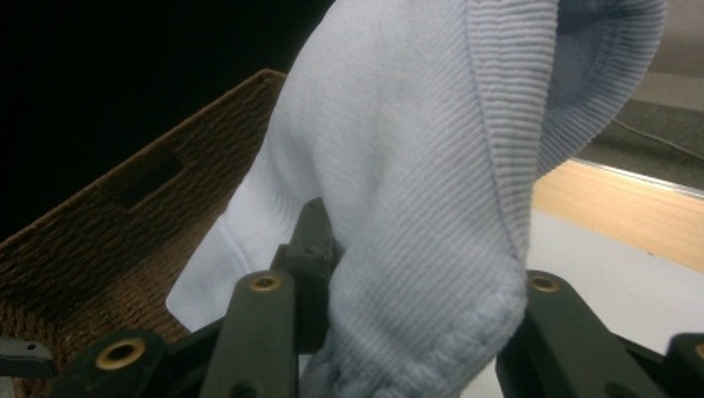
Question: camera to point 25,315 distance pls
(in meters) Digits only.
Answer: 0.370

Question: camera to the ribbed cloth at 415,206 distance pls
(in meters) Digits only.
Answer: 0.065

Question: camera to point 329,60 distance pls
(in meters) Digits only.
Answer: 0.097

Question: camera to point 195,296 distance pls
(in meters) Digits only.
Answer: 0.176

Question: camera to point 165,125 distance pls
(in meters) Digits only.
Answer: 0.442

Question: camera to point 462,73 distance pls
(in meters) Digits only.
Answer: 0.064

